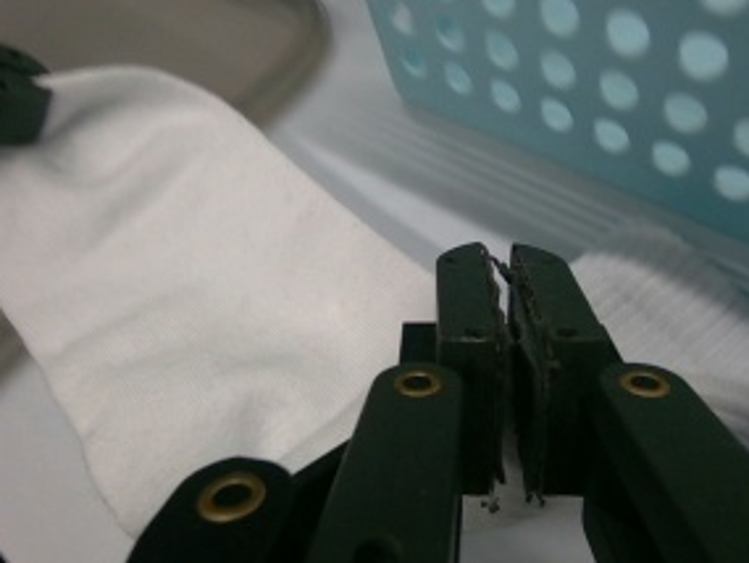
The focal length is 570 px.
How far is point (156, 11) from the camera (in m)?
0.224
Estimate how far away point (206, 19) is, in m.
0.218
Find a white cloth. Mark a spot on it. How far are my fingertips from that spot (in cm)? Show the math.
Where the fingertips would meet: pixel (490, 298), depth ≈ 11.2 cm
White cloth: pixel (208, 301), depth ≈ 14.4 cm
Ahead = object depth - fingertip depth = 14.4 - 11.2 = 3.2 cm
Right of the fingertips ≈ -6.8 cm
Down from the fingertips ≈ 0.3 cm
Total distance = √(ahead² + right² + down²) = √(3.2² + (-6.8)² + 0.3²) = 7.5 cm
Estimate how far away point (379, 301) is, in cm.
12.7
